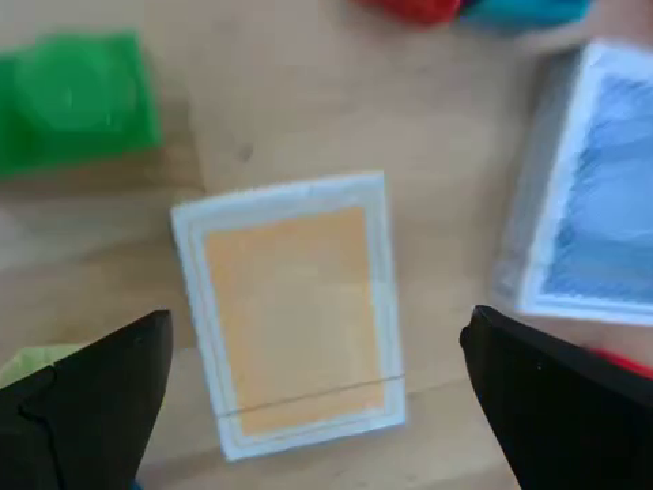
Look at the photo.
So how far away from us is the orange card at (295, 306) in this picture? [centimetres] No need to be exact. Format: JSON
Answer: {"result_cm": 14}
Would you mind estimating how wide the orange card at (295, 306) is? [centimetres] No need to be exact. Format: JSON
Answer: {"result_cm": 7}
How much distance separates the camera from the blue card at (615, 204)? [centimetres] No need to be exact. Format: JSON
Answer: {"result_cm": 15}
